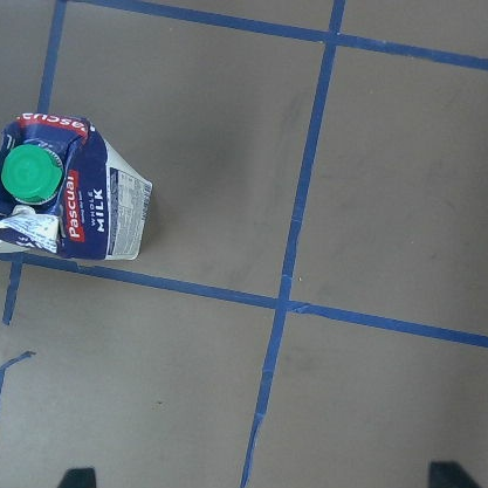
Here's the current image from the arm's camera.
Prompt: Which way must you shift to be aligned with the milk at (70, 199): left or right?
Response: Left

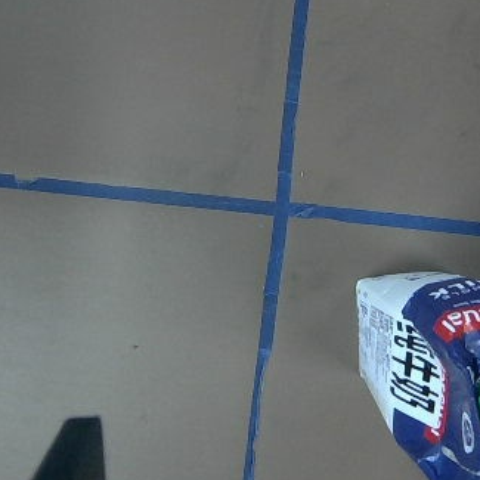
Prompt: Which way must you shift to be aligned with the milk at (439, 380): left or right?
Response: Right

